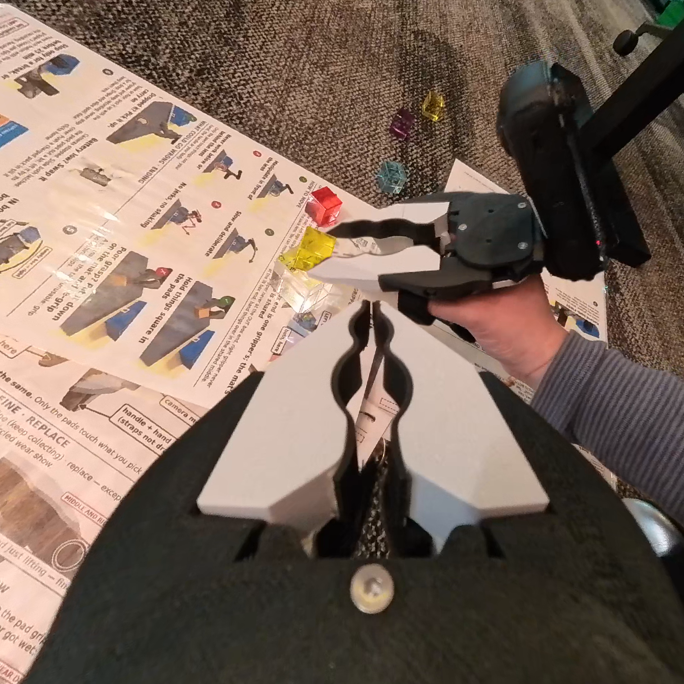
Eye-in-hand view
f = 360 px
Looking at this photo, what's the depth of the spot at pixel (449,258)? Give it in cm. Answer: From where the picture was taken, the spot at pixel (449,258) is about 22.7 cm away.
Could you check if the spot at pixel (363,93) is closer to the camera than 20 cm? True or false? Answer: False
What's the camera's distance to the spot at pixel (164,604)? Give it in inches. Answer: The depth of the spot at pixel (164,604) is 2.0 in.
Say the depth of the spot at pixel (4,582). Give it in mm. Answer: The range from the camera to the spot at pixel (4,582) is 205 mm.
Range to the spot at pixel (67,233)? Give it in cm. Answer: Relative to the camera, the spot at pixel (67,233) sits at a depth of 29.4 cm.
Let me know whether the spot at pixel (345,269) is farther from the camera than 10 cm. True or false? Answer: True
